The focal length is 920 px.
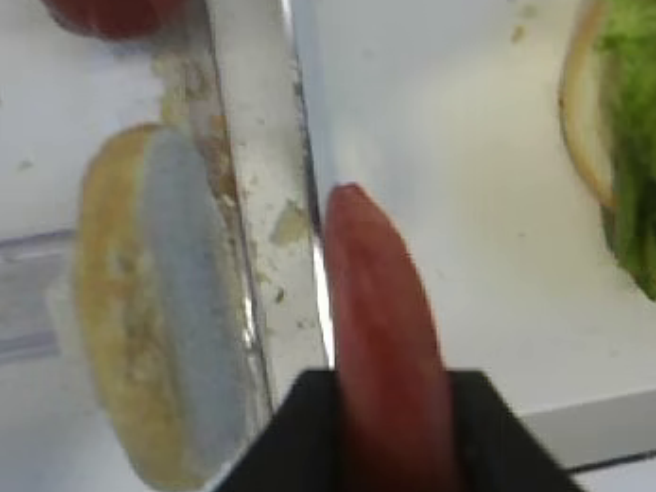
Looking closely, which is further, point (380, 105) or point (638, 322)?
point (638, 322)

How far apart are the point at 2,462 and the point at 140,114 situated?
0.107 m

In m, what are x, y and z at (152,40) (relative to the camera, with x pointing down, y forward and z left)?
(-0.056, 0.257, 0.048)

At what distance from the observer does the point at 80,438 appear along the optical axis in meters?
0.276

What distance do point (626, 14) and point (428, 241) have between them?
8.5 cm

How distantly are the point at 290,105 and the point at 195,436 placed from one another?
0.106 meters

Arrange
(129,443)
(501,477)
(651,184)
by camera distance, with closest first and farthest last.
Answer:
(501,477) < (129,443) < (651,184)

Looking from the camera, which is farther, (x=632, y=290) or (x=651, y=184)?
(x=632, y=290)

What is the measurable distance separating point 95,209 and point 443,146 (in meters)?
0.117

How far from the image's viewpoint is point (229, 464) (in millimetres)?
218

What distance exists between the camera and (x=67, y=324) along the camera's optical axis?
26.9 cm

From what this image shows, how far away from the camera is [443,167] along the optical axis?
0.271 meters

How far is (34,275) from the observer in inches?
10.45

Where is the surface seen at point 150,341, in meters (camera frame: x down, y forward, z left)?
(0.019, 0.184, 0.034)

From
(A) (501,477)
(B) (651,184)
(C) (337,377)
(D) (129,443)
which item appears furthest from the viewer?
(B) (651,184)

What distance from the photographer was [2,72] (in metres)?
0.255

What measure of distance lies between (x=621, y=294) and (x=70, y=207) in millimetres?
166

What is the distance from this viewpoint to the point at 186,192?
211mm

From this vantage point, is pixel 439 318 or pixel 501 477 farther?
pixel 439 318

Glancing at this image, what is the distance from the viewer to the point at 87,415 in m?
0.275

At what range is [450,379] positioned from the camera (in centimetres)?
11.2

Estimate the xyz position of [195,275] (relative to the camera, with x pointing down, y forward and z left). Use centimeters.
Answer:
(0.7, 20.9, 2.9)

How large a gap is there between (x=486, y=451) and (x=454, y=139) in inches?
7.30
